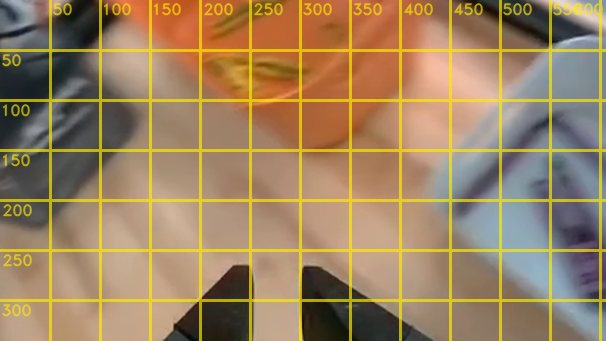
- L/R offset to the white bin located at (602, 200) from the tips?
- Right: 230 mm.
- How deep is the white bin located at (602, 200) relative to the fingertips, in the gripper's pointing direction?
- 204 mm.
